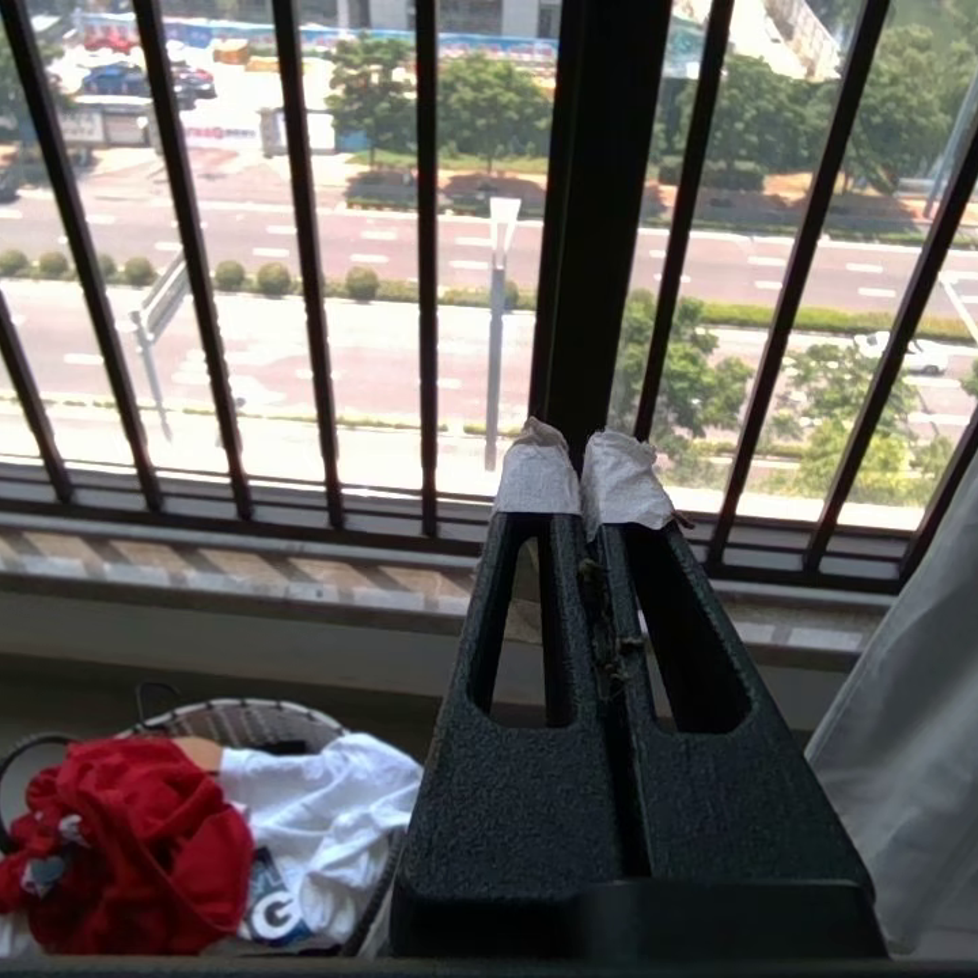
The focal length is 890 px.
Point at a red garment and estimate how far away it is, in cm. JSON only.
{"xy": [150, 891], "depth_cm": 75.4}
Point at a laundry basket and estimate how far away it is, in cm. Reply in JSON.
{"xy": [253, 724], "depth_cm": 98.4}
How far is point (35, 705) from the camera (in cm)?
134.1
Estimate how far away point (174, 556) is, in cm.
121.4
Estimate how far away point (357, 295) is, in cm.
100.2
